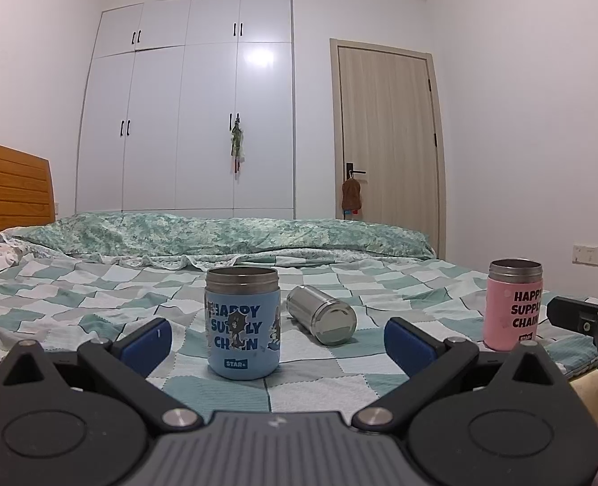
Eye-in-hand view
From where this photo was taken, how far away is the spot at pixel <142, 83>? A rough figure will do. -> roughly 7 feet
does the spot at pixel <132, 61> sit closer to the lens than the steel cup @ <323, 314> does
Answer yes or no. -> no
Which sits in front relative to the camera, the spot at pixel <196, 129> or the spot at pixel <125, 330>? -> the spot at pixel <125, 330>
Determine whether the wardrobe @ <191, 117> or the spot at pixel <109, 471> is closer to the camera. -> the spot at pixel <109, 471>
